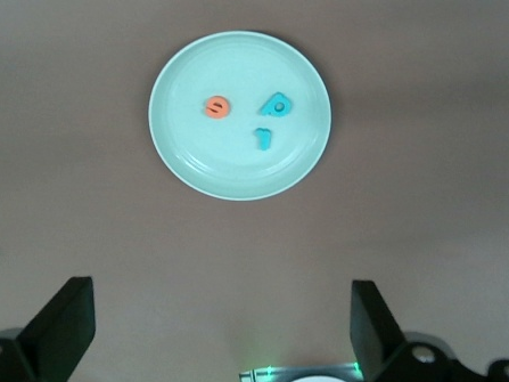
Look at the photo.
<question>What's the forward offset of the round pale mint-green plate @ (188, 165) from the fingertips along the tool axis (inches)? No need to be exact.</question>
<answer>Around 14 inches to go.</answer>
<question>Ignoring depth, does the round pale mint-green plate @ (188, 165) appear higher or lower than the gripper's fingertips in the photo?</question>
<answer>The round pale mint-green plate @ (188, 165) is higher in the photo.</answer>
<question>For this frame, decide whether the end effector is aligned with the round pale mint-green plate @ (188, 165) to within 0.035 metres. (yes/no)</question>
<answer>no</answer>
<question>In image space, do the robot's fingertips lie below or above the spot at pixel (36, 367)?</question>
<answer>The robot's fingertips appear above the spot at pixel (36, 367) in the frame.</answer>
